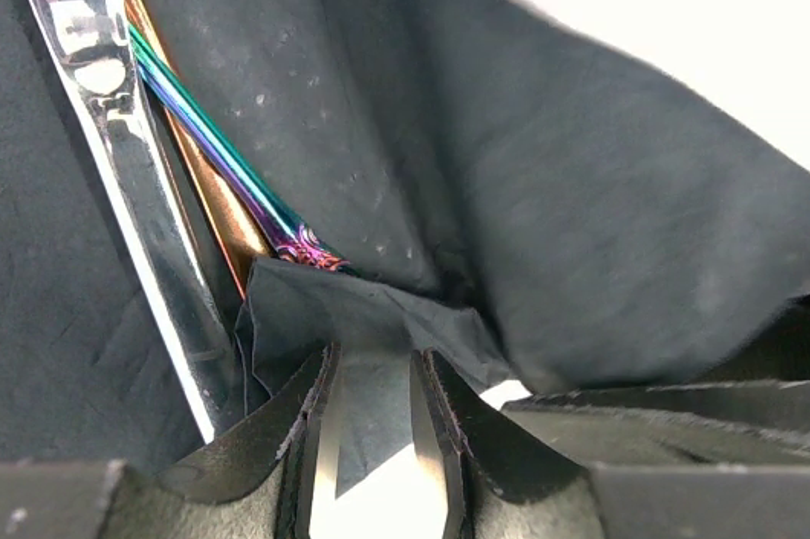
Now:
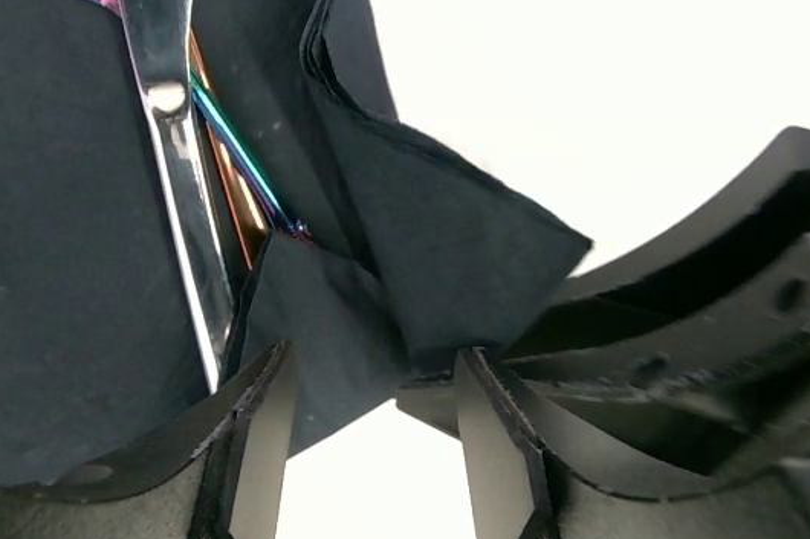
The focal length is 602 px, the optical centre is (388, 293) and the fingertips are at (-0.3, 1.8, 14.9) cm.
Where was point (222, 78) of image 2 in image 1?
[176, 34]
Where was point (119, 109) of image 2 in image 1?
[31, 96]
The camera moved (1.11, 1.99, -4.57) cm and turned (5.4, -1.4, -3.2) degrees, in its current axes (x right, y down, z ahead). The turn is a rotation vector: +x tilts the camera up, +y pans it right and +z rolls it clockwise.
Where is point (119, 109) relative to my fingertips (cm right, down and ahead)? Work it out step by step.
Same point in image 1: (31, 96)
Lens distortion: small
With the camera's turn undone = (31, 96) rotated by (-5.4, 1.4, 3.2) degrees = (69, 141)
Parallax in x = 69 − 119 = -50 px
Pixels from centre = 69 − 388 = -319 px
Depth = (focal length × move right − pixels from centre × move ahead) ÷ parallax = (602 × 1.11 − (-319) × (-4.57)) ÷ (-50) = (668.22 − 1457.83) ÷ (-50) = -789.61 ÷ (-50) = 15.8 cm
Right of the camera = (x − centre x) × depth ÷ focal length = (119 − 388) × 15.8 ÷ 602 = -7.1 cm
Down from the camera = (y − centre y) × depth ÷ focal length = (109 − 293) × 15.8 ÷ 602 = -4.8 cm
Offset = (right, down, depth) − fingertips = (-7.1, -4.8, 15.8) − (-0.3, 1.8, 14.9) = (-6.8, -6.6, 0.9) cm
Between the fingers? no
